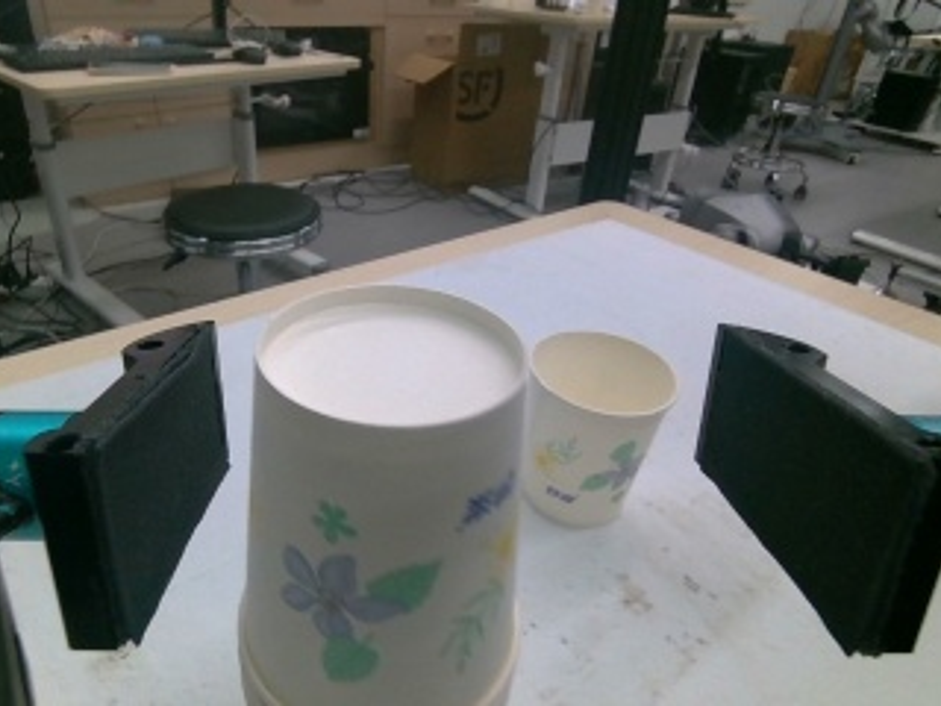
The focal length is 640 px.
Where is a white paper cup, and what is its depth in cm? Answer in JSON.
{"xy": [389, 372], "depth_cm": 11.6}
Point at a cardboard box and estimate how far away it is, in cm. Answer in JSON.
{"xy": [477, 86], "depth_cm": 242.8}
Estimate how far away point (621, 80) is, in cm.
133.2
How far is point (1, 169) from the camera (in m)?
2.257
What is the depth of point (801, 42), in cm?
386.6
